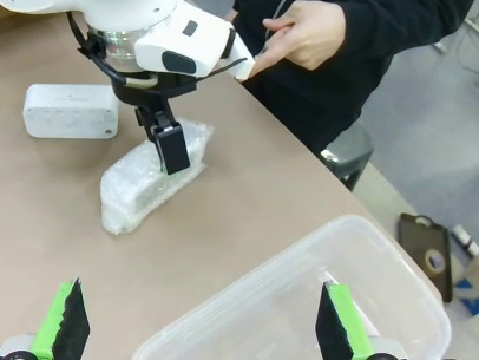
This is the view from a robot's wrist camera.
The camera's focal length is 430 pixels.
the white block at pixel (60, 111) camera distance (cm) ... 58
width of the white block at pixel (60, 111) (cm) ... 8
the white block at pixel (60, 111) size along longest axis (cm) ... 13
